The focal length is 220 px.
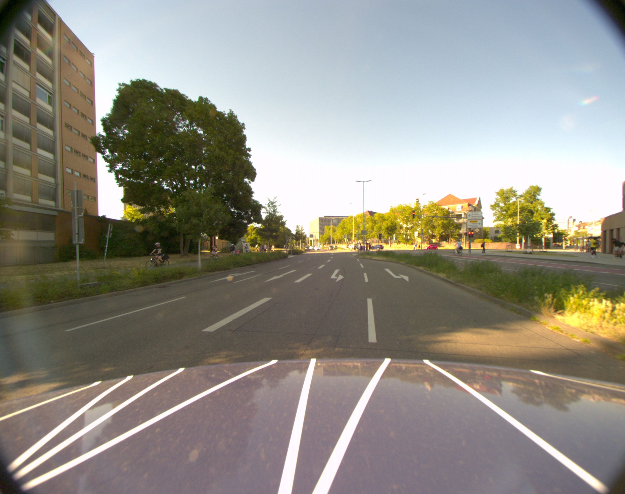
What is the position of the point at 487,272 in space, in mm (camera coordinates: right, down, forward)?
(6672, 888, 8407)

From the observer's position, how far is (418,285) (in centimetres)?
874

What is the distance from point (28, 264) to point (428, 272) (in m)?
30.2

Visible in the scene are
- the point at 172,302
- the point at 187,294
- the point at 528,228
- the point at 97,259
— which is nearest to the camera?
the point at 172,302

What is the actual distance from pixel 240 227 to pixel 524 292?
26918mm

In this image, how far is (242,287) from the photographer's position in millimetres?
9649

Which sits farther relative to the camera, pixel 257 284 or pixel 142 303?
pixel 257 284

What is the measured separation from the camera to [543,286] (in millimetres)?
5106

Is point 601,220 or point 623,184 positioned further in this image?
point 601,220

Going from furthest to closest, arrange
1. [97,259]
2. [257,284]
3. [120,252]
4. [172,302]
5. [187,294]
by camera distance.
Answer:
[120,252] → [97,259] → [257,284] → [187,294] → [172,302]

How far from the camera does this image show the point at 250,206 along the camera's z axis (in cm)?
2632

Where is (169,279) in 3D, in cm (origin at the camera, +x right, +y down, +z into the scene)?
(-725, 149, 1102)

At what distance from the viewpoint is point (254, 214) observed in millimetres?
29245

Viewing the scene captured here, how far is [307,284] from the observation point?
9639 millimetres

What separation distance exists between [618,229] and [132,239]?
55328 millimetres

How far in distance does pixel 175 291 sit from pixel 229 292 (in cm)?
251

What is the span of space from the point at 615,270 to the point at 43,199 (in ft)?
198

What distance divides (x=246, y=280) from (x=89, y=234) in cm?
2419

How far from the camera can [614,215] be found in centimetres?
2461

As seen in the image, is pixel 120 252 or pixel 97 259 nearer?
pixel 97 259

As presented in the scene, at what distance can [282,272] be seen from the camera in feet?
47.4

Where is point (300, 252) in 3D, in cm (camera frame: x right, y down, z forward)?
(-245, 57, 4068)

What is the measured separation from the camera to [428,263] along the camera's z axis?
12.8 m
